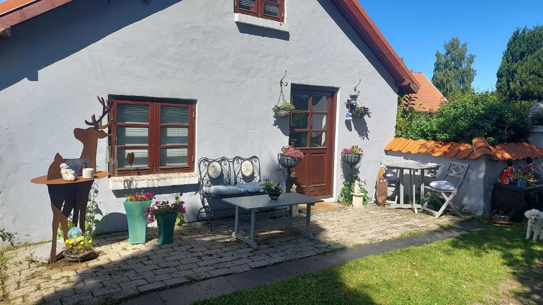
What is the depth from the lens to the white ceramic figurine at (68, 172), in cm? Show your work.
Edges: (59, 165), (75, 179)
Real size parallel to the image plane ≈ 26.6 cm
Size in pixels = sqrt((75 - 59)^2 + (179 - 165)^2) = 21 px
Focal length ≈ 360 px
Depth = focal length * real size / size in pixels = 360 * 26.6 / 21 = 456.0 cm
